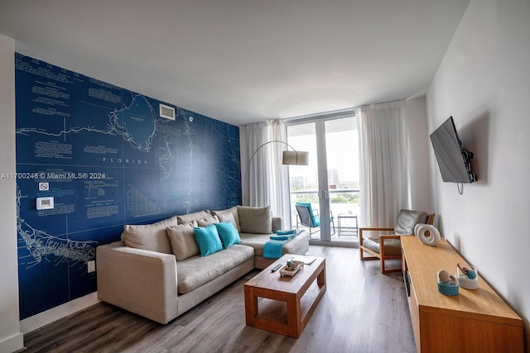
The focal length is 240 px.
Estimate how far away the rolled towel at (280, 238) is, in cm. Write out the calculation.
Endpoints: (269, 238), (292, 237)
Real size ≈ 34.0 cm
Size in pixels = √((292 - 269)² + (238 - 237)²) = 23 px
Depth = focal length · real size / size in pixels = 240 · 34.0 / 23 = 354.8 cm
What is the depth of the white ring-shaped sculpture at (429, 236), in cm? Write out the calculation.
Endpoints: (414, 234), (440, 234)
Real size ≈ 29.2 cm
Size in pixels = 440 - 414 = 26 px
Depth = focal length · real size / size in pixels = 240 · 29.2 / 26 = 269.5 cm
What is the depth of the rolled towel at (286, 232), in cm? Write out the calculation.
Endpoints: (275, 233), (295, 231)
Real size ≈ 32.4 cm
Size in pixels = √((295 - 275)² + (233 - 231)²) = 20 px
Depth = focal length · real size / size in pixels = 240 · 32.4 / 20 = 388.8 cm
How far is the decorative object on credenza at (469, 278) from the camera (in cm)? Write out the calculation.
Endpoints: (469, 265), (469, 289)
Real size ≈ 17.2 cm
Size in pixels = 289 - 265 = 24 px
Depth = focal length · real size / size in pixels = 240 · 17.2 / 24 = 172.0 cm
